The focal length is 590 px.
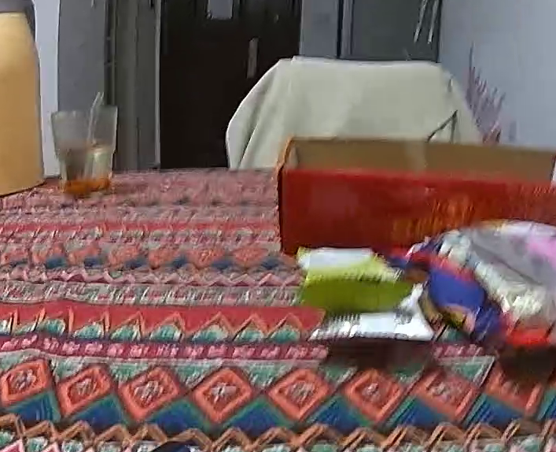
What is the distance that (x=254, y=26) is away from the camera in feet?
15.166

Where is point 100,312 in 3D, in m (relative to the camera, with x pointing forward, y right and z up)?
(0.351, -0.111, -0.050)

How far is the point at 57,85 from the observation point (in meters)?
2.668

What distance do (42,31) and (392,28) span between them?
5.908 ft

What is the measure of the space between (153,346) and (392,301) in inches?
5.07

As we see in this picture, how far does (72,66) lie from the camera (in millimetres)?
2846

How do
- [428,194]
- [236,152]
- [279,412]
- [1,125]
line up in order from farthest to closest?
[236,152], [1,125], [428,194], [279,412]

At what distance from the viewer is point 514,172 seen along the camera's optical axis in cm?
63.8

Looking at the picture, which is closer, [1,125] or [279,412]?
[279,412]

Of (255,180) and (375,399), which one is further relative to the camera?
(255,180)

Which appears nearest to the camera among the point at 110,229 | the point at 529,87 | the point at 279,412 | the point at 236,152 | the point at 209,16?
the point at 279,412

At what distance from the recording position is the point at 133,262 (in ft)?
1.443

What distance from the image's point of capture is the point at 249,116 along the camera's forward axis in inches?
54.54

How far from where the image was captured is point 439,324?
32.6cm

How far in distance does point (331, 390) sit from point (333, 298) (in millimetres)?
49

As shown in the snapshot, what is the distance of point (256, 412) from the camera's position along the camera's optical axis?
24.5cm

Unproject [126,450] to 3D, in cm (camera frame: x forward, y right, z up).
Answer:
(21.7, -6.3, -8.6)

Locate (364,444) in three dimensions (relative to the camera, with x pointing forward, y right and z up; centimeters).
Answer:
(21.9, 3.3, -8.6)

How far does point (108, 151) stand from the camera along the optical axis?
27.27 inches

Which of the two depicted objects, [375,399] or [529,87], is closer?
[375,399]

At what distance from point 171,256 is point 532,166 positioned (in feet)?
1.400

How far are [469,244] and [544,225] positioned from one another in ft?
0.465

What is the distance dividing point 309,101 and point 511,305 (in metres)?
1.134
